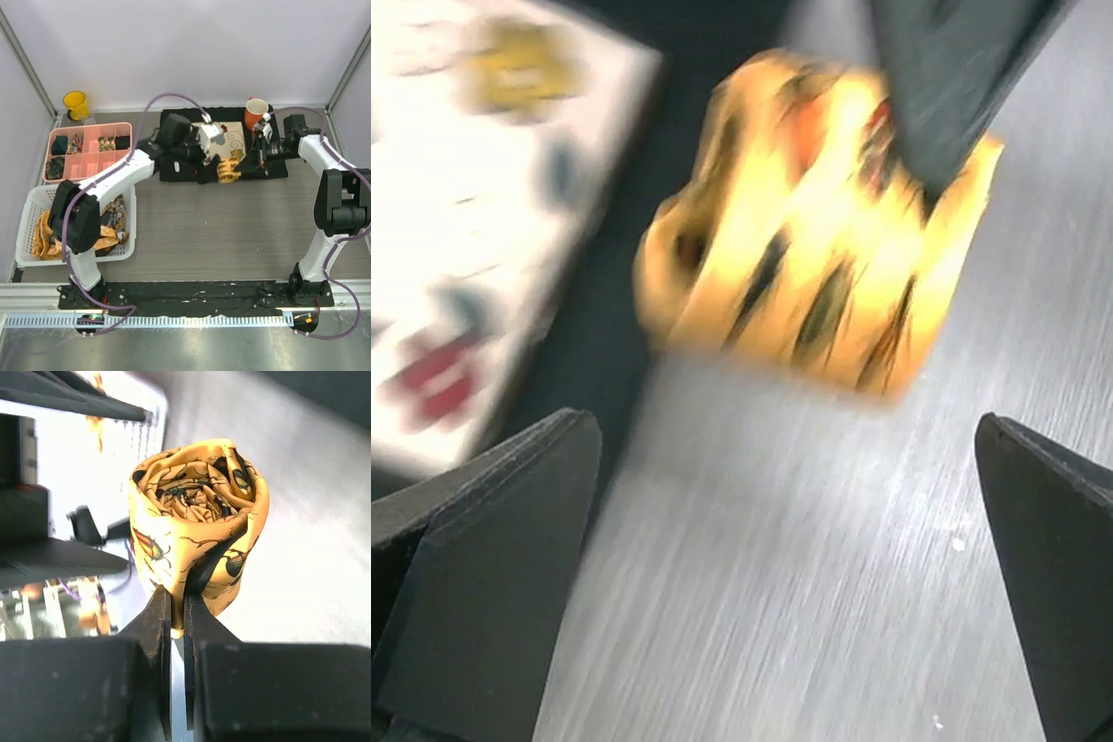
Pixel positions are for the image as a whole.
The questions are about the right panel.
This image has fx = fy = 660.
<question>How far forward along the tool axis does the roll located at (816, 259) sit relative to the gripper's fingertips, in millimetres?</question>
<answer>Around 24mm to go.</answer>
